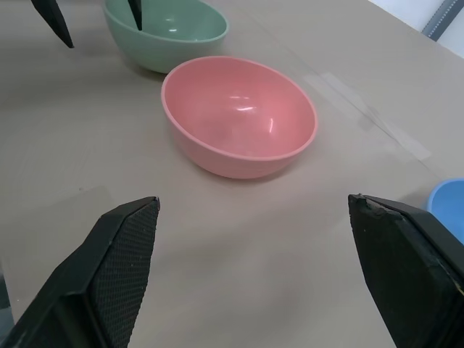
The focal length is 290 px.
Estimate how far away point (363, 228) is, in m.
0.089
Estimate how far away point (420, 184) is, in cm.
31.9
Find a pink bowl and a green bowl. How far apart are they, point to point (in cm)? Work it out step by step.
Pink bowl: at (242, 119), depth ≈ 31.0 cm
Green bowl: at (184, 30), depth ≈ 35.8 cm
Gap in the image plane ≈ 14.1 cm
Depth gap = 35.8 - 31.0 = 4.8 cm
Straight-line distance = sqrt(gap in the image plane^2 + depth gap^2) = sqrt(14.1^2 + 4.8^2) = 14.9 cm
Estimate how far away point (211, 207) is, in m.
0.238
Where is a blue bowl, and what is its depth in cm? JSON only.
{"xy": [445, 203], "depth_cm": 26.1}
